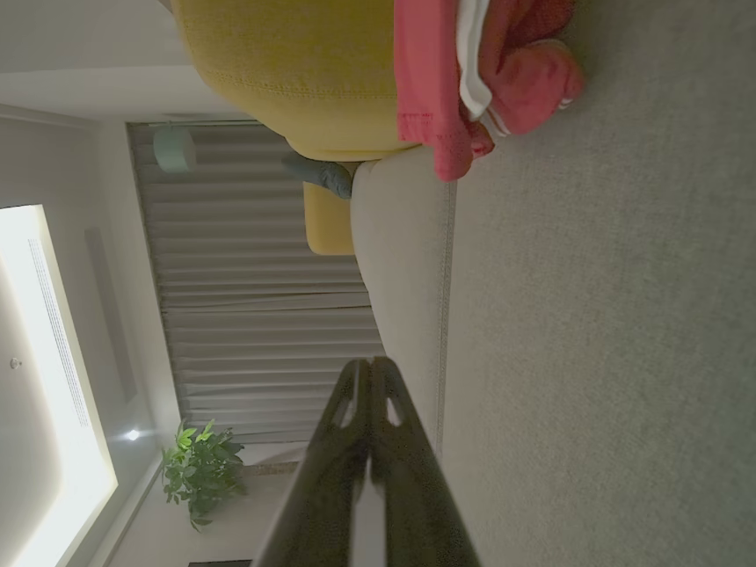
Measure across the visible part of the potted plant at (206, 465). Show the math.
True size ~ 74.0 cm
Opposite edges: (168, 498), (234, 442)
Size in the image = sqrt((234 - 168)**2 + (498 - 442)**2) = 87 px
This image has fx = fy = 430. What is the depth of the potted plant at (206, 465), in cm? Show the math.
Depth = focal length * true size / size in the image = 430 * 74.0 / 87 = 365.7 cm
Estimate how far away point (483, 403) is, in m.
0.312
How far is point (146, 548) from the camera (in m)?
3.281
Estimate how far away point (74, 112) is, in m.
2.810
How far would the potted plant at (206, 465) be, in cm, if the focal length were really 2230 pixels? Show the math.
Depth = focal length * true size / size in the image = 2230 * 74.0 / 87 = 1896.8 cm
